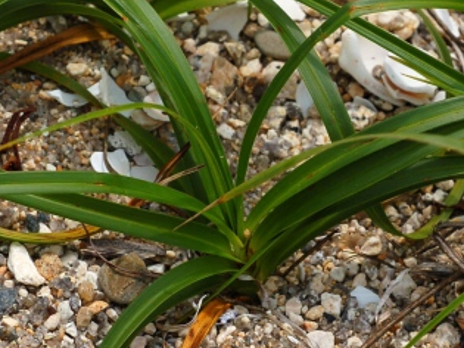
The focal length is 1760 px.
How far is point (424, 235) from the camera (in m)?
0.759
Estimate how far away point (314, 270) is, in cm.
75.7
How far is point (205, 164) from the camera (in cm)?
71.4
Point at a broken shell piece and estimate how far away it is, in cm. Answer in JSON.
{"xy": [382, 72], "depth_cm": 80.5}
